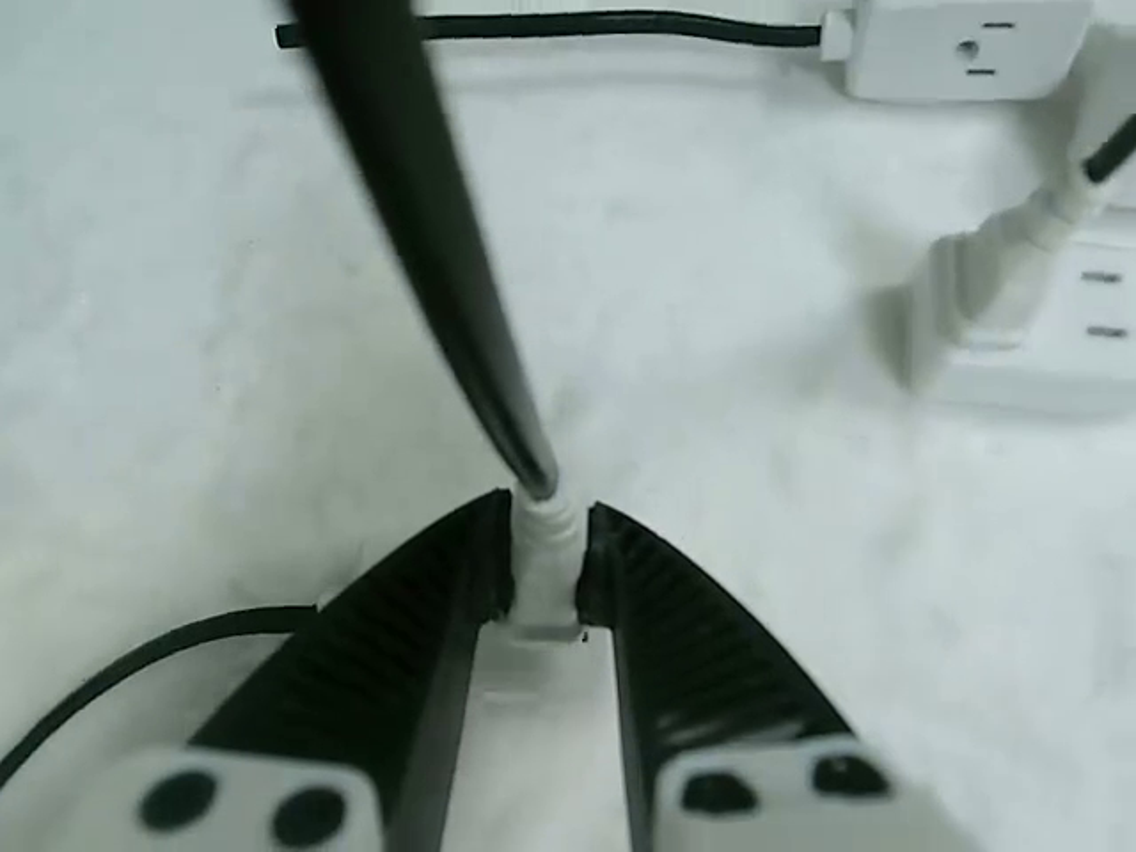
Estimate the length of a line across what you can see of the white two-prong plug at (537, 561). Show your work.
Actual size ≈ 1.1 cm
Opposite edges: (512, 560), (581, 563)
Apparent size = √((581 − 512)² + (563 − 560)²) = 69 px
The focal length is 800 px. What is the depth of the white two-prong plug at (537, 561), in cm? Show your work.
Depth = focal length × actual size / apparent size = 800 × 1.1 / 69 = 12.8 cm
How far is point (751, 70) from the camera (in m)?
0.208
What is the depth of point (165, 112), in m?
0.220
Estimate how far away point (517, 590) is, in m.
0.126
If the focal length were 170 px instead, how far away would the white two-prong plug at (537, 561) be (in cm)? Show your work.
Depth = focal length × actual size / apparent size = 170 × 1.1 / 69 = 2.7 cm
